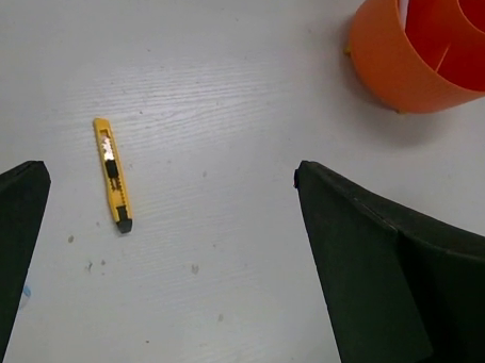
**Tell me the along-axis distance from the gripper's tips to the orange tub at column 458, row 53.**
Something like 21.2cm.

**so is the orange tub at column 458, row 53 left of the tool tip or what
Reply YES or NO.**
NO.

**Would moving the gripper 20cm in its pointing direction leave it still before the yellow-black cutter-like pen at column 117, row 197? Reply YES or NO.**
NO.

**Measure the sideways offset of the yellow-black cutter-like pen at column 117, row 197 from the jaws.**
Looks like 5.4cm left.

